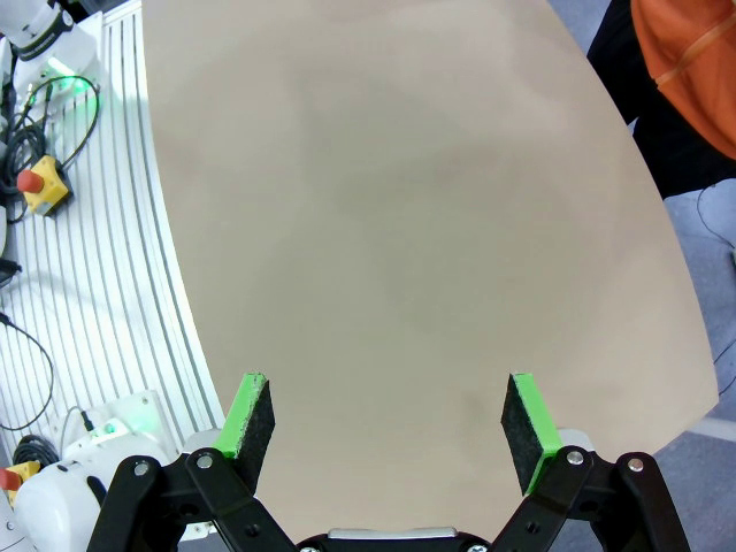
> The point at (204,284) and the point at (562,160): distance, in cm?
44.2
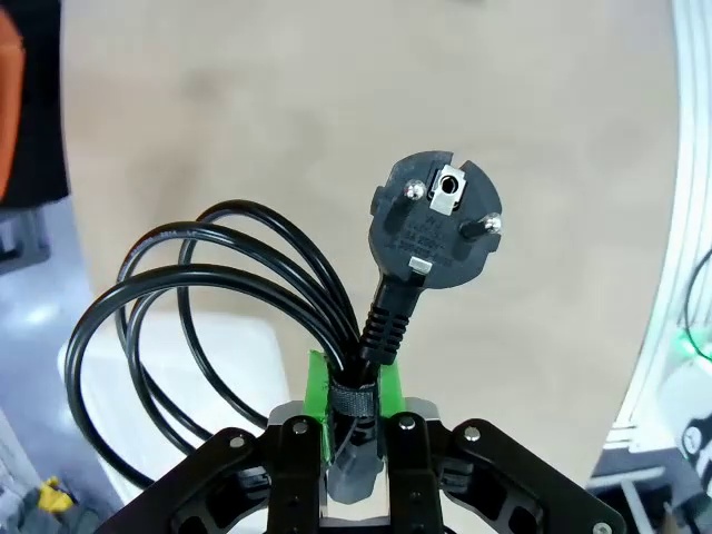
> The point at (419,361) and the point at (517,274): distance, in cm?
11.9
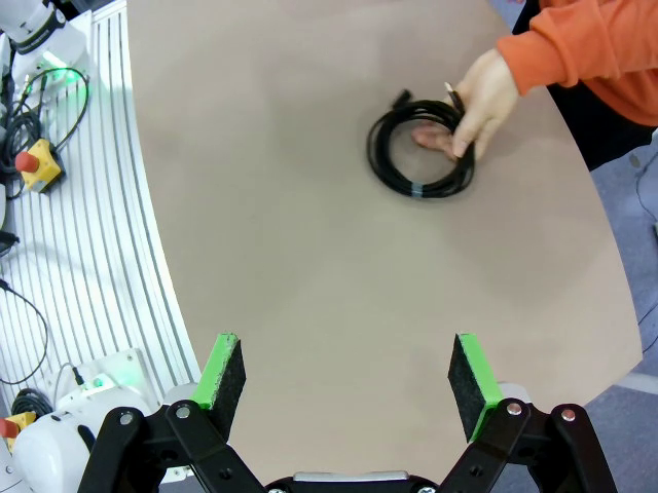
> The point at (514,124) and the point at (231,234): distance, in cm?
40.9
